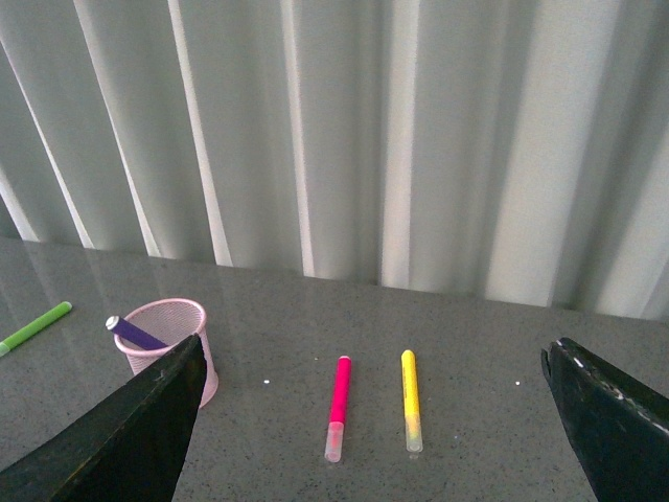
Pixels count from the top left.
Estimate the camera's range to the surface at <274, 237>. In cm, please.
73.1 centimeters
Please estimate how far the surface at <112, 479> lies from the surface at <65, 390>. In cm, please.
52.8 centimeters
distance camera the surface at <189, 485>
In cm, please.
38.4 centimeters
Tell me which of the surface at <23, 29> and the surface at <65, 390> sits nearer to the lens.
The surface at <65, 390>
